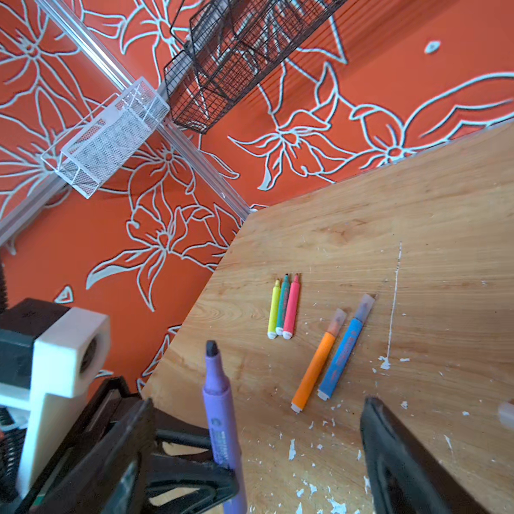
Q: Can you see if the pen cap at (366, 302) is left of the fingertips?
A: Nope
Q: distance from fingertips to the purple pen at (218, 397) in cm?
A: Approx. 5.9 centimetres
Q: Is the orange pen at (321, 356) on the gripper's right or left side?
A: Right
Q: What advance is still needed to bring the fingertips level with the pen cap at (366, 302) in cm?
A: Approx. 24.2 centimetres
